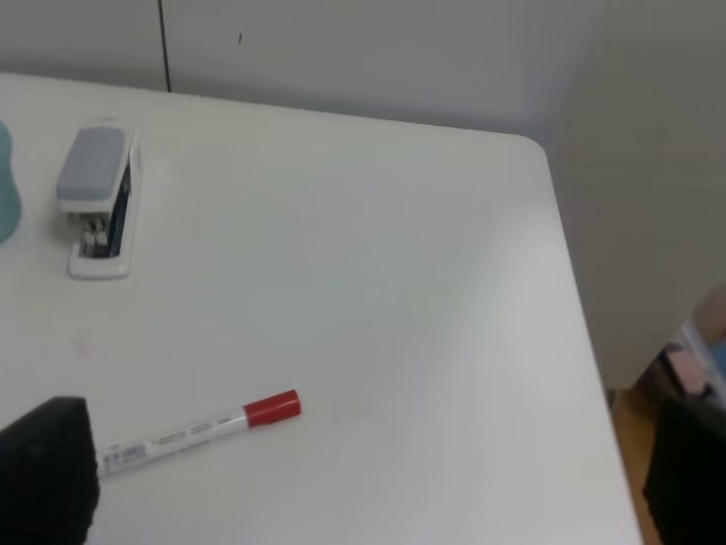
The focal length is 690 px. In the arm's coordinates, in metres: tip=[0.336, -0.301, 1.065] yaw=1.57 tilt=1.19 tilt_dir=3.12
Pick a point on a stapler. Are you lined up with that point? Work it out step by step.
Stapler: at (100, 199)
Spot straight below the gripper: below the image
Error right in the image ≈ -0.171 m
Error up in the image ≈ 0.341 m
Image right, in the arm's axes = (cos(yaw), sin(yaw)) = (cos(1.57), sin(1.57)) = (0.001, 1.000)
Image up, in the arm's axes = (-sin(yaw), cos(yaw)) = (-1.000, 0.001)
Move = error right × image right + error up × image up = -0.171 × (0.001, 1.000) + 0.341 × (-1.000, 0.001) = (-0.341, -0.171) m
New position = tip + move = (0.336, -0.301) + (-0.341, -0.171) = (-0.005, -0.472) m
Length of the move = √((-0.341)² + (-0.171)²) = 0.381 m
Lined up (within 0.02 m)? 0.381 ≥ 0.02, so no
